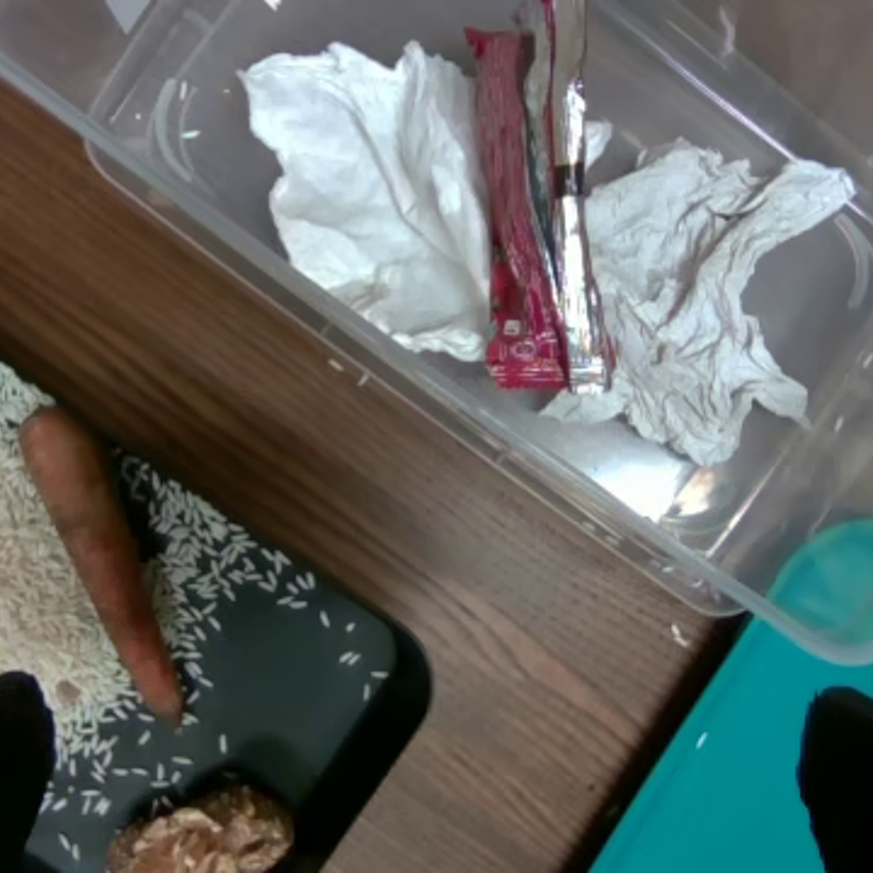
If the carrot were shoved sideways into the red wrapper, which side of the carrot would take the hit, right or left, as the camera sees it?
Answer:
Right
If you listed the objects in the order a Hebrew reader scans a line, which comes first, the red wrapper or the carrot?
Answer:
The red wrapper
